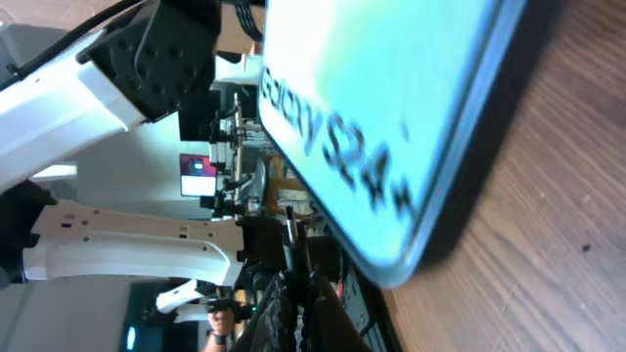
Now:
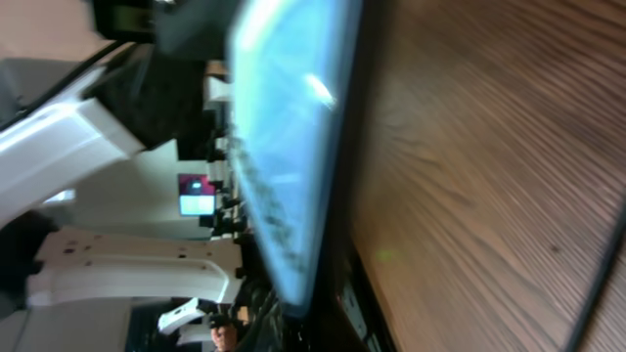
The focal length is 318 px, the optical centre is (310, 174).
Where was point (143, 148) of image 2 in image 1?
[145, 119]
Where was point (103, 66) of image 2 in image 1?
[103, 28]
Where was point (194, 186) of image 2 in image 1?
[195, 166]
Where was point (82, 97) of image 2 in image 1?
[80, 60]
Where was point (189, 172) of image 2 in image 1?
[191, 153]
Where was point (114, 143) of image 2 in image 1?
[114, 112]
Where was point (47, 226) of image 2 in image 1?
[44, 198]
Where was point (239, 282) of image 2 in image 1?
[240, 265]
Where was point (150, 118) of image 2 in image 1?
[155, 87]
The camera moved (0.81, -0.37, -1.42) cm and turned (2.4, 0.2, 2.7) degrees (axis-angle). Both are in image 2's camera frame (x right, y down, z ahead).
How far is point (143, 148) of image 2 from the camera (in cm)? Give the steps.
In image 1: (145, 119)
Lens distortion: small
Corrected for the turn = (145, 119) rotated by (-2.4, -0.2, -2.7) degrees = (142, 140)
Shift in y = 140 - 148 = -8 px, too small to triangulate
Depth by eye ≈ 22.4 cm
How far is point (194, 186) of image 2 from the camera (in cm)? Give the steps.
In image 1: (195, 166)
Lens distortion: small
Corrected for the turn = (195, 166) rotated by (-2.4, -0.2, -2.7) degrees = (194, 185)
Shift in y = 185 - 186 = -1 px, too small to triangulate
Depth by eye ≈ 303.3 cm
